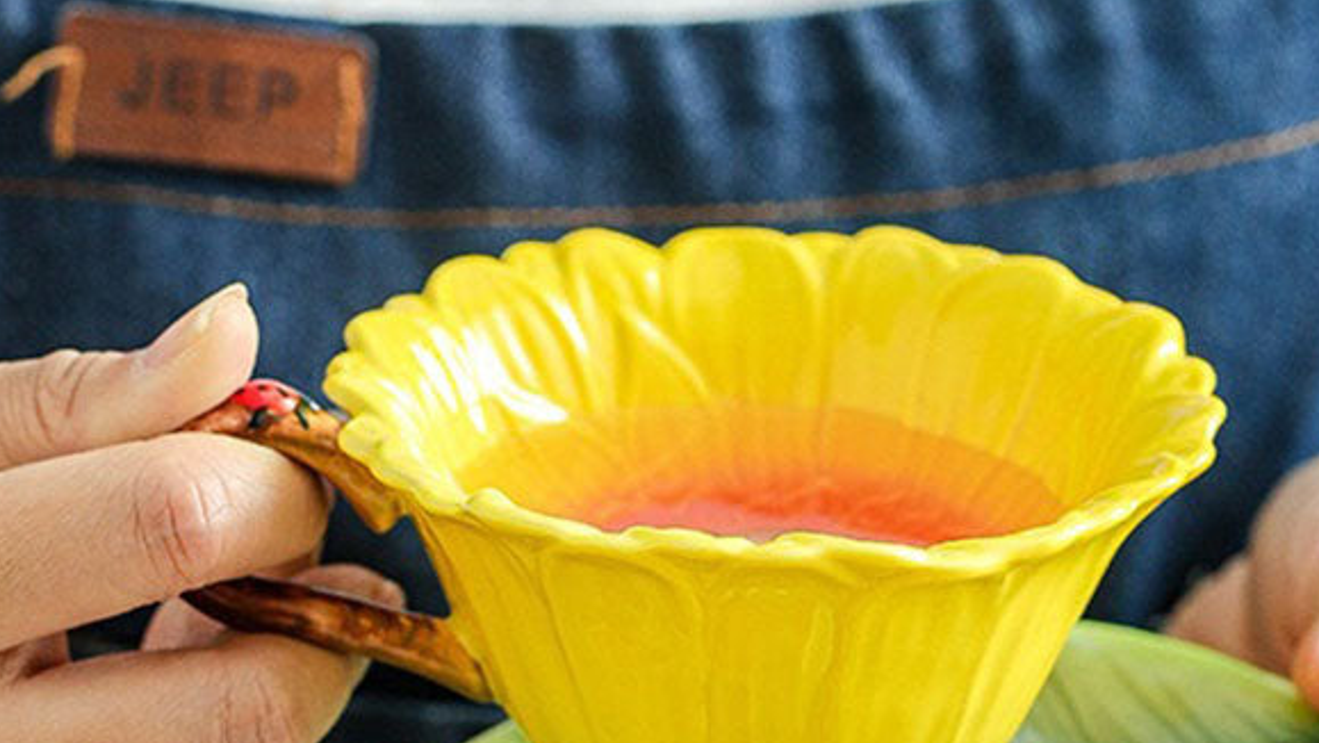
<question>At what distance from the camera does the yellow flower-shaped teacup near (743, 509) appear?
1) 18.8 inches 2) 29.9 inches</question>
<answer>1</answer>
